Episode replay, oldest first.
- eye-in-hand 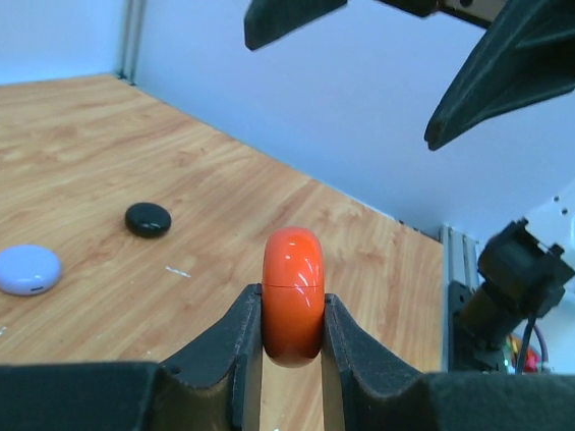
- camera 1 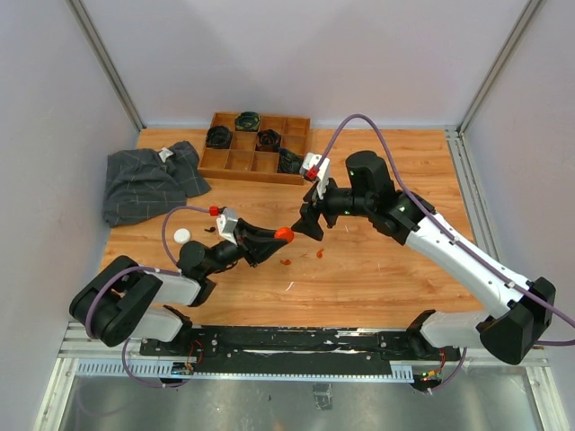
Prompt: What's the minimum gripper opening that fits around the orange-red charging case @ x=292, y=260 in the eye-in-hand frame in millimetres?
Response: 19 millimeters

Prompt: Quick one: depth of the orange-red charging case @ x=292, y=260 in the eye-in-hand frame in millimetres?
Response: 124 millimeters

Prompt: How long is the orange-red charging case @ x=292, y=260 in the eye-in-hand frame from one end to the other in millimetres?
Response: 45 millimeters

